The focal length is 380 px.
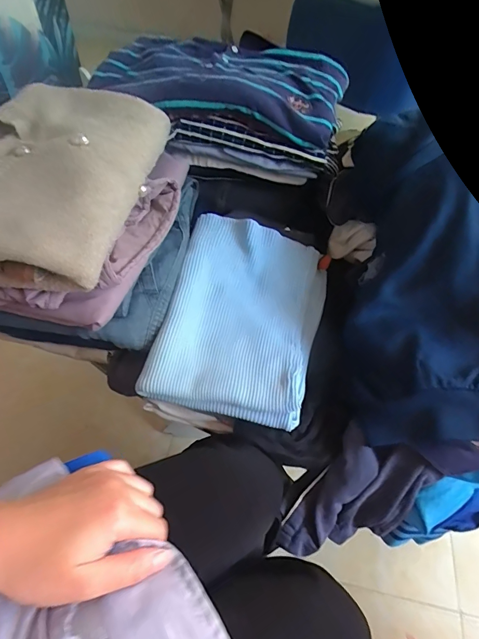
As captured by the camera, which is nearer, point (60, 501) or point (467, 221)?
point (60, 501)

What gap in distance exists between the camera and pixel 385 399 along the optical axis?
1.257 ft

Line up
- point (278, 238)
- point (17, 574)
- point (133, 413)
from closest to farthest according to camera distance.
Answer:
point (17, 574), point (278, 238), point (133, 413)

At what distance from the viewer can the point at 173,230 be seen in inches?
19.48

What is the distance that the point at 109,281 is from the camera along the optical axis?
14.26 inches

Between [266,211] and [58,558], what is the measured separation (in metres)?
0.488

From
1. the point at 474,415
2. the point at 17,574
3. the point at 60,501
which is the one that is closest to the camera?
the point at 17,574

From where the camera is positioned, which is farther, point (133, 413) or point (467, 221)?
point (133, 413)

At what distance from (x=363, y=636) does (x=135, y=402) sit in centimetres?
92.4

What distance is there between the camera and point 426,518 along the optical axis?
0.375 meters

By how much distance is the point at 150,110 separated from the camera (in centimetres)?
43.6

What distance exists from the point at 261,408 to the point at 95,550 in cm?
18.8

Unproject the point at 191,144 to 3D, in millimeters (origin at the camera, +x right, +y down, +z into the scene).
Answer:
(-65, -238, 512)

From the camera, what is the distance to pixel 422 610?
2.259 feet

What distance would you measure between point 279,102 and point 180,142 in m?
0.142

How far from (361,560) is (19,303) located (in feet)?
2.634

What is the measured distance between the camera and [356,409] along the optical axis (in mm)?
404

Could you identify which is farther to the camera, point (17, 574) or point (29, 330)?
point (29, 330)

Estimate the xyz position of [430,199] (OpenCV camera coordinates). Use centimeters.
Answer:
(20.9, -13.2, 41.8)

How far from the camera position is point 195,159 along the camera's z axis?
0.538 m

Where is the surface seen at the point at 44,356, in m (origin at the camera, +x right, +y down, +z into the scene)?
(-0.552, 0.105, 1.073)

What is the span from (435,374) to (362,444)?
3.85 inches

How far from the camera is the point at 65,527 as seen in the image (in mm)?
241
